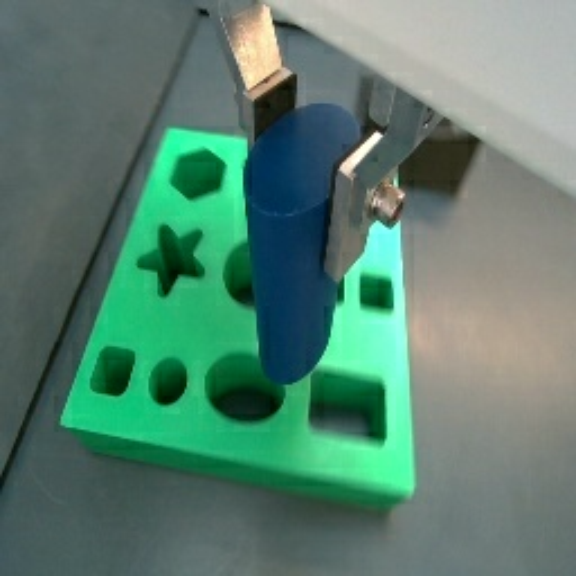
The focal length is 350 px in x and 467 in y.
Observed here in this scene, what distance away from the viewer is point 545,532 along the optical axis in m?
0.254

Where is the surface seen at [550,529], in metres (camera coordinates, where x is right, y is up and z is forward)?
(0.196, -0.131, 0.255)

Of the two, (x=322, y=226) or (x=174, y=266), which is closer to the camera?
(x=322, y=226)

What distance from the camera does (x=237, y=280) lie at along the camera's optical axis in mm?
319

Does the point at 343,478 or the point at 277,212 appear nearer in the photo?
the point at 277,212

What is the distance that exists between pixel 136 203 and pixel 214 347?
0.189 m

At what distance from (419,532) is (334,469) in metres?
0.086

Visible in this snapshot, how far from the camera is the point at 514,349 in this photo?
12.41 inches

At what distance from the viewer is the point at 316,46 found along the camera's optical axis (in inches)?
20.30

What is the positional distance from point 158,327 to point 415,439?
0.209m

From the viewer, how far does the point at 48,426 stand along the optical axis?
0.897 feet

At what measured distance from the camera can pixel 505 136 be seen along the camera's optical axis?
0.063 meters

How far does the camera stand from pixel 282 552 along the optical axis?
0.243 m

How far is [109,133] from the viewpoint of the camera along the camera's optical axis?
0.360 metres

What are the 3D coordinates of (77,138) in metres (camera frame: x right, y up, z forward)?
(-0.186, 0.104, 0.318)

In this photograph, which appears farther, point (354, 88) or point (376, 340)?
point (354, 88)

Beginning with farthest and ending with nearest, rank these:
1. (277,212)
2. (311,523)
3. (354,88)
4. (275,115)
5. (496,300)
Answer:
(354,88)
(496,300)
(311,523)
(275,115)
(277,212)

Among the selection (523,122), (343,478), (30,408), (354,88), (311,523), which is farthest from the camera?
(354,88)

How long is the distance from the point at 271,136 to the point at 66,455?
0.813 feet

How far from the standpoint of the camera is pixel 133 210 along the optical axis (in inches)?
14.56

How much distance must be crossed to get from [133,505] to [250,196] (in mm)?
214

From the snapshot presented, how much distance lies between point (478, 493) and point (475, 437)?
33 mm

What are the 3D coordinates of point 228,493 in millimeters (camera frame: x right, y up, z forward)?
(-39, -112, 258)
